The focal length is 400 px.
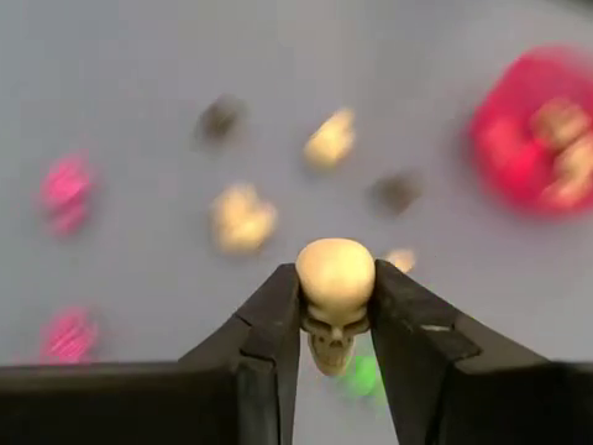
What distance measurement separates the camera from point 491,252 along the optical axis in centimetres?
25.9

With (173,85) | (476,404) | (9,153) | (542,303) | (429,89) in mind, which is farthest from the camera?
(429,89)

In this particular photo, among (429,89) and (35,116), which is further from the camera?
(429,89)

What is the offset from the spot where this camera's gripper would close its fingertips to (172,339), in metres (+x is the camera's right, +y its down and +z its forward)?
(-0.068, 0.037, 0.080)

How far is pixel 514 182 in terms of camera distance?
259 mm

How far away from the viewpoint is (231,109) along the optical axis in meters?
0.241

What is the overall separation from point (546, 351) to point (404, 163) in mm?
144

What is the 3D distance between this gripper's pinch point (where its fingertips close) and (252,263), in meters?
0.108

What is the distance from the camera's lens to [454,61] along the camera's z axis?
0.314 m

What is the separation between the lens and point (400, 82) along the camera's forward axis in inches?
11.38

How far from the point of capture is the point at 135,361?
0.185 metres

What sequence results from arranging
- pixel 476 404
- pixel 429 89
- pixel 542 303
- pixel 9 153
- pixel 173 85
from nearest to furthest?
pixel 476 404 → pixel 9 153 → pixel 173 85 → pixel 542 303 → pixel 429 89

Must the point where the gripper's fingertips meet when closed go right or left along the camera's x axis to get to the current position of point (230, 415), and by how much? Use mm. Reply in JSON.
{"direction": "left", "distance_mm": 16}

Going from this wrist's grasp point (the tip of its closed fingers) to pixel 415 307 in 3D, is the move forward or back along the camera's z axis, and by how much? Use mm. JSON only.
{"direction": "back", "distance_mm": 30}

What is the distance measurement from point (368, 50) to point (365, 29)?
0.020 meters

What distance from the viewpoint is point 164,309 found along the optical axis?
19.3 centimetres

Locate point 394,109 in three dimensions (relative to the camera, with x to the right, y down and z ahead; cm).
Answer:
(6.8, -7.8, 27.8)

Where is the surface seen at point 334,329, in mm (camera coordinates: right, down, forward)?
(9, 25, 96)

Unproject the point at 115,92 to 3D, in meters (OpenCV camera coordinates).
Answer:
(-0.101, -0.073, 0.224)

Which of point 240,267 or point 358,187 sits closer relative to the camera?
point 240,267

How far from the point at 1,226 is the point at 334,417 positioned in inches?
7.15

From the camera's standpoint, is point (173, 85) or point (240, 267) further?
point (173, 85)

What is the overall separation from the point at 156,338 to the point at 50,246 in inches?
2.59

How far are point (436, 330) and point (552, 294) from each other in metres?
0.241

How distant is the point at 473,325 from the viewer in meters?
0.072

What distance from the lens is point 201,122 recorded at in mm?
232

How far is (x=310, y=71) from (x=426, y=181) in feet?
0.347
